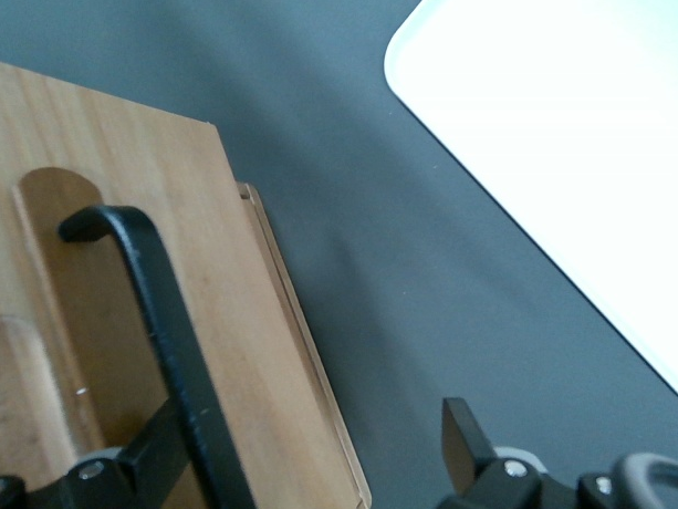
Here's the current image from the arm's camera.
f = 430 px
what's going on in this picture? a robot gripper is over a grey surface, with a wooden piece that has a black handle on the left and a bright white rounded-corner object at the top right.
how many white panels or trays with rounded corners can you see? there is one.
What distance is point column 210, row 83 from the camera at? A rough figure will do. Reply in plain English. The distance from the camera to point column 210, row 83 comes out to 45cm.
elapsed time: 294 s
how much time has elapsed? 294 seconds have elapsed.
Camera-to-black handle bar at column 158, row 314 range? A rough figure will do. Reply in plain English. The black handle bar at column 158, row 314 has a depth from the camera of 12cm.
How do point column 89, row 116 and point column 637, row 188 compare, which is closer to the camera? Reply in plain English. Looking at point column 89, row 116 and point column 637, row 188, the camera sits closer to point column 89, row 116.
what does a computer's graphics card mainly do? it renders the images and video that get shown on the screen.
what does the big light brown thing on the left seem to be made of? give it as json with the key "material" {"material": "wood"}
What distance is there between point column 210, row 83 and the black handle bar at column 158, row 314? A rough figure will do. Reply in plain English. The direct distance between point column 210, row 83 and the black handle bar at column 158, row 314 works out to 40cm.
